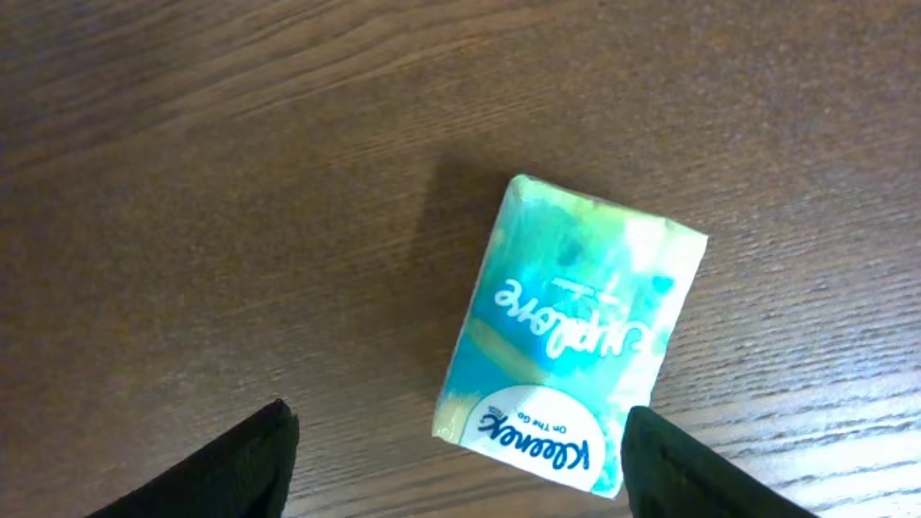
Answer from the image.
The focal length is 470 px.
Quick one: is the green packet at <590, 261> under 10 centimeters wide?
Yes
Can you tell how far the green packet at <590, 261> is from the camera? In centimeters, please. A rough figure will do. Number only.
12
